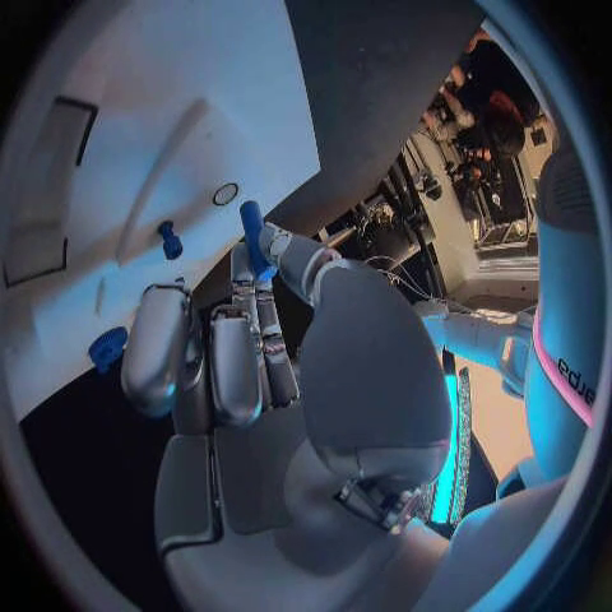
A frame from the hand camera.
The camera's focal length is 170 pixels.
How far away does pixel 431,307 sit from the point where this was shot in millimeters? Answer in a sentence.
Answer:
Its depth is about 377 millimetres.
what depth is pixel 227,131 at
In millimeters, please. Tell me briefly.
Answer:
Roughly 74 millimetres.
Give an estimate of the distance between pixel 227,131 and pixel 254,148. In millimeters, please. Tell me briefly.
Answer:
Around 29 millimetres, point to point.
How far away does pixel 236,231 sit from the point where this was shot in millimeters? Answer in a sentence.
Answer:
I'd estimate 192 millimetres.
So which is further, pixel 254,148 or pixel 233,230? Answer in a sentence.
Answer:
That's pixel 233,230.
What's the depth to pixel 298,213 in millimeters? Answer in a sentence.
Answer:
It's about 289 millimetres away.
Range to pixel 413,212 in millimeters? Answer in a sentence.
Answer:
It's roughly 438 millimetres from the lens.
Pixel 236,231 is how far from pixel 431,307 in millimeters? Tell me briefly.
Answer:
470 millimetres
